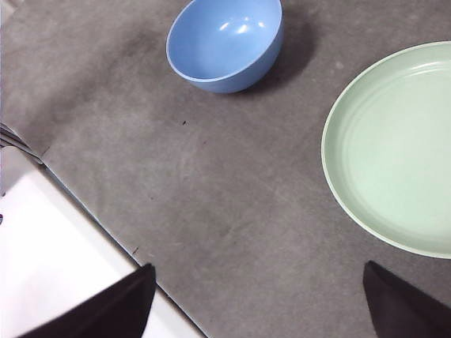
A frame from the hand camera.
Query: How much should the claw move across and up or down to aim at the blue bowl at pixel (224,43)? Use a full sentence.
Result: In the plane normal to the approach direction, the tool must move to align with the blue bowl at pixel (224,43) by 0.04 meters left and 0.08 meters up.
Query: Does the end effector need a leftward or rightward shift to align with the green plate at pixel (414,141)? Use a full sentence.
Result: The side of the gripper that the green plate at pixel (414,141) is on is the right.
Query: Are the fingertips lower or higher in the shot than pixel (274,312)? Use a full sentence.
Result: The fingertips are higher in the shot.
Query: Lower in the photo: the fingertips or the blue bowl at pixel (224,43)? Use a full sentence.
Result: The fingertips are lower in the photo.
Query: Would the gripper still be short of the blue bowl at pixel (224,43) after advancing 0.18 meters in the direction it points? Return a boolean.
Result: true
